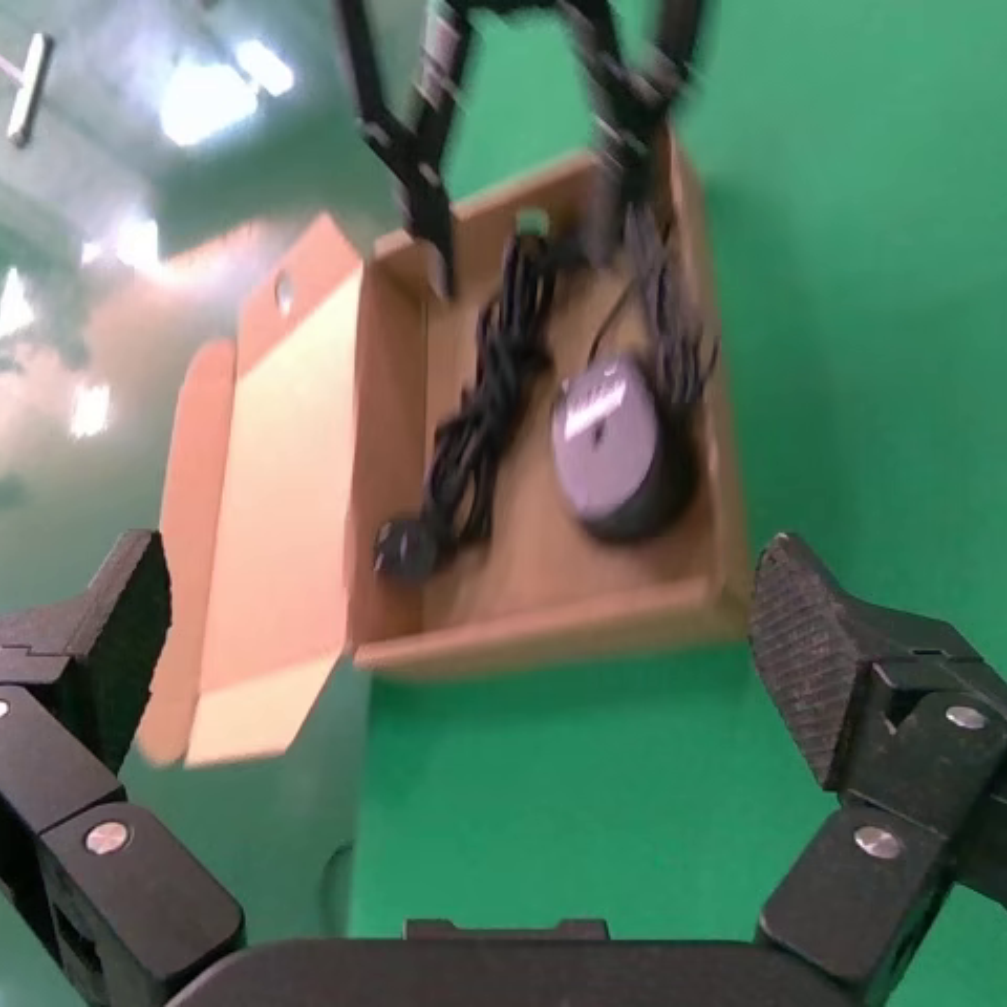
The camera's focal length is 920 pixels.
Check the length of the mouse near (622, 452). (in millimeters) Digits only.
79
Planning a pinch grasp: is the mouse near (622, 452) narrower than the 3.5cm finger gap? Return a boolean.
False
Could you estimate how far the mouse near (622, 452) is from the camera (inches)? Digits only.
15.4
